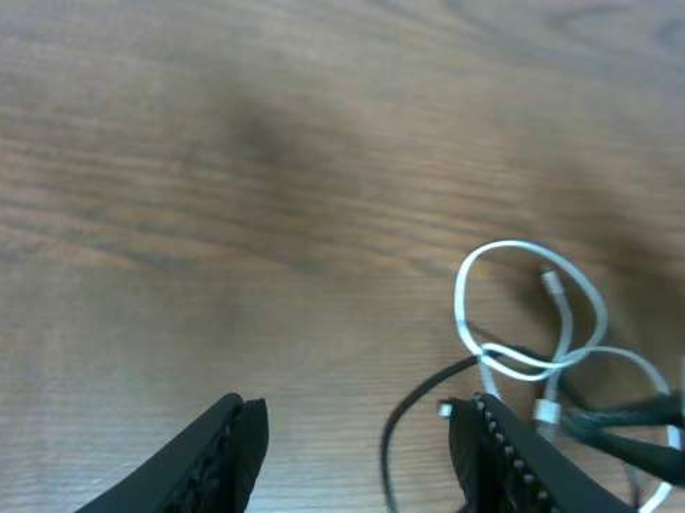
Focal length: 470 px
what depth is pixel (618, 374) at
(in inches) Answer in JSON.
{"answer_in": 13.0}
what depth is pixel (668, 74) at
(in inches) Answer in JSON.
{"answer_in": 17.2}
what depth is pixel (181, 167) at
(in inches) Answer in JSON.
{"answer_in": 11.5}
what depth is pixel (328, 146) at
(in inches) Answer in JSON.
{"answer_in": 12.7}
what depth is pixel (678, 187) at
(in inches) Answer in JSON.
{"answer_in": 15.7}
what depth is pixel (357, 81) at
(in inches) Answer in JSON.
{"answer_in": 13.5}
